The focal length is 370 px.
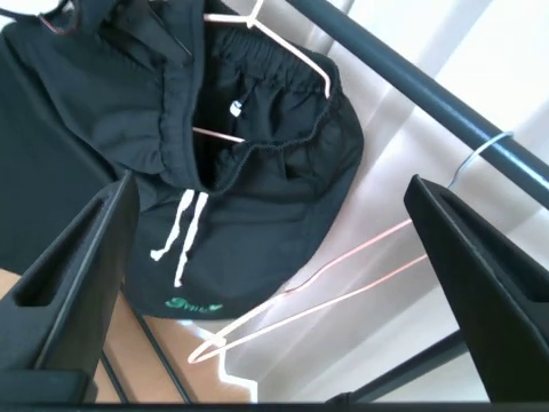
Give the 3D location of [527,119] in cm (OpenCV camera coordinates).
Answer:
(27.7, -9.5, 42.3)

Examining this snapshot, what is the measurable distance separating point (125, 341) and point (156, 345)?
0.103m

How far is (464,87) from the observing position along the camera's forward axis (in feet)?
1.488

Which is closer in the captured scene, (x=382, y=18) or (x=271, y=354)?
(x=382, y=18)

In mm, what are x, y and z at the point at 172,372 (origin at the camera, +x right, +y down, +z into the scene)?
(-339, 550, 1183)

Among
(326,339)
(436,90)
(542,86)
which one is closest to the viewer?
(436,90)

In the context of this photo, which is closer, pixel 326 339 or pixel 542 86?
pixel 542 86

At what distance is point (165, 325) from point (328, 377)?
61.5 cm

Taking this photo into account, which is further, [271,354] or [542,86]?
[271,354]

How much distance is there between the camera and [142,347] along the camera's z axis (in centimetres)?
119.6

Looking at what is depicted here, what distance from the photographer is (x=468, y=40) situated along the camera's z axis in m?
0.434

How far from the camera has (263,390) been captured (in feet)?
4.078

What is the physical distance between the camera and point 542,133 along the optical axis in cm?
41.8

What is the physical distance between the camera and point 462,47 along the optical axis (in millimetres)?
440

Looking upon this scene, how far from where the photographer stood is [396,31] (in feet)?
1.595

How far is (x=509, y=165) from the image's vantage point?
0.261 meters

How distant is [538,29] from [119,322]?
4.201 ft

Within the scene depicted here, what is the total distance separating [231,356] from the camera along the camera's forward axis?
4.256 ft

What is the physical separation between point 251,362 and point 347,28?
1174 millimetres

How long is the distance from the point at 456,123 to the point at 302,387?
98.8 centimetres

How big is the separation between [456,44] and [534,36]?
75mm

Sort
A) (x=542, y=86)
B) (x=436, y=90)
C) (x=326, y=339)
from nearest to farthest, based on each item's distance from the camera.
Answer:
(x=436, y=90) < (x=542, y=86) < (x=326, y=339)

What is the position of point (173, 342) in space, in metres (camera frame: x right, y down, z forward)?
(-0.354, 0.477, 1.251)
